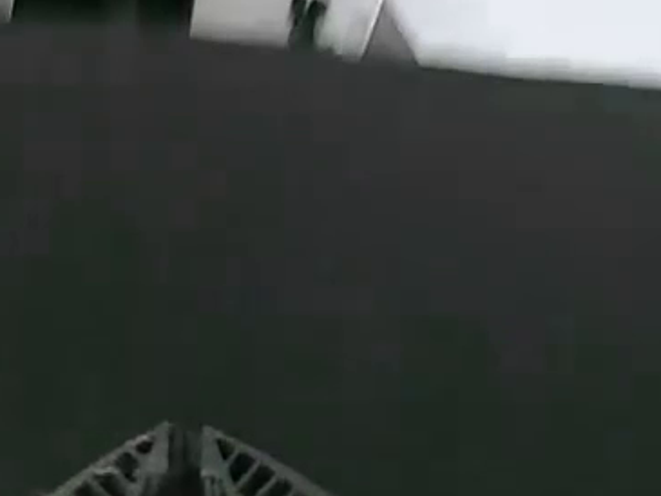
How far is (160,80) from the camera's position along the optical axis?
41.0 cm

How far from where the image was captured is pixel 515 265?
0.369m

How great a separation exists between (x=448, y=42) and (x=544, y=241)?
2.756ft

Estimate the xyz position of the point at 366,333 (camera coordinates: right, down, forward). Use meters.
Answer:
(0.014, 0.033, 0.320)

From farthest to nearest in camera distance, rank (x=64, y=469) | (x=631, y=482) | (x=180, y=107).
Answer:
(x=180, y=107)
(x=631, y=482)
(x=64, y=469)

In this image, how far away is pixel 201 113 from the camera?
1.308 feet

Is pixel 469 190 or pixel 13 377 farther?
pixel 469 190

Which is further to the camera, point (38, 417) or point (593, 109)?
point (593, 109)

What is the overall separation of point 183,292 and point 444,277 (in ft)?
0.366

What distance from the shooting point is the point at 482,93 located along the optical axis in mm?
464

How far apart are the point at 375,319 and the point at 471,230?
0.259ft

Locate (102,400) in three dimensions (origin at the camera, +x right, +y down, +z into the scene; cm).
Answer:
(-7.7, 5.2, 27.0)

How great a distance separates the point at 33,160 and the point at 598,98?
1.022 feet

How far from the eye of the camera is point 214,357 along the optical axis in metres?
0.295

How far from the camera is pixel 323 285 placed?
0.334 m

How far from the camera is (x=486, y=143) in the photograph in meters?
0.430

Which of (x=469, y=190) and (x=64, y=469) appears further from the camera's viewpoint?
(x=469, y=190)

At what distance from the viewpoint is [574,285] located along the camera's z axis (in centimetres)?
36.8

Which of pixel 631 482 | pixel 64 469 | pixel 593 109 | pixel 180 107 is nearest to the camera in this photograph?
pixel 64 469

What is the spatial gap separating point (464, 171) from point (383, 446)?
0.559ft

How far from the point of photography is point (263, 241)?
34.4cm

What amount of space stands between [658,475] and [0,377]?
0.765 ft

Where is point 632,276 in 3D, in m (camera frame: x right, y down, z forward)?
(0.133, 0.013, 0.381)
